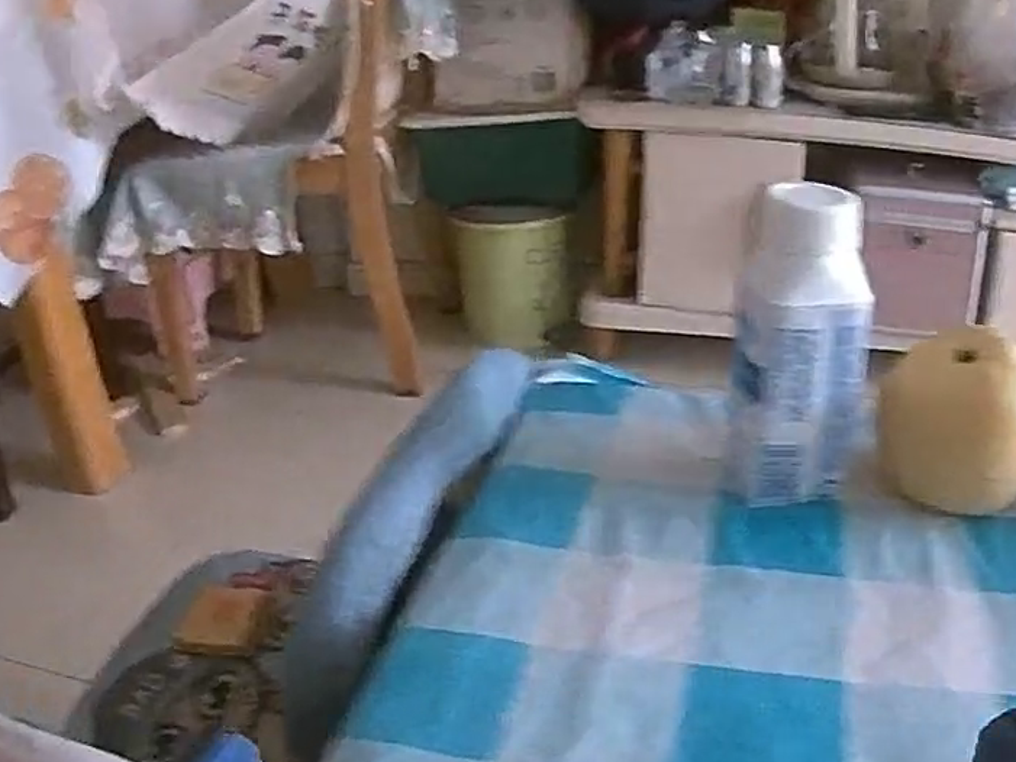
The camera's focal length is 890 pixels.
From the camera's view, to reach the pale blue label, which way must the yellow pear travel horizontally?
left
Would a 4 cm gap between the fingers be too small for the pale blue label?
Yes
